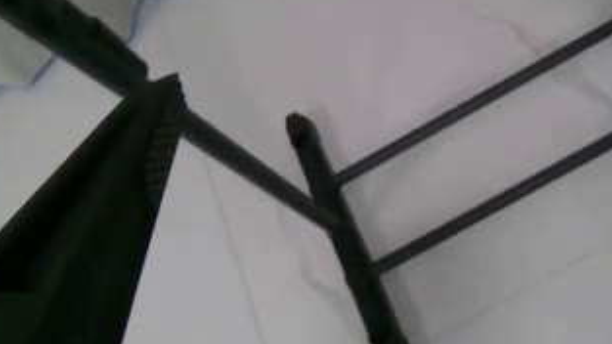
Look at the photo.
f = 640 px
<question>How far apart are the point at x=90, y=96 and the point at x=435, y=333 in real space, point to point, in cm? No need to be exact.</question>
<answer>74 cm.</answer>
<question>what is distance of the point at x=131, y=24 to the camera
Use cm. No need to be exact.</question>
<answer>118 cm.</answer>
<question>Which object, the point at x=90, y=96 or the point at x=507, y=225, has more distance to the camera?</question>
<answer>The point at x=90, y=96.</answer>
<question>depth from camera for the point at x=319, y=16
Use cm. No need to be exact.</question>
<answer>104 cm.</answer>
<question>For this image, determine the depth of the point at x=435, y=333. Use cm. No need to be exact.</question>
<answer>80 cm.</answer>
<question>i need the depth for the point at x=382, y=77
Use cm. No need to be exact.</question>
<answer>95 cm.</answer>
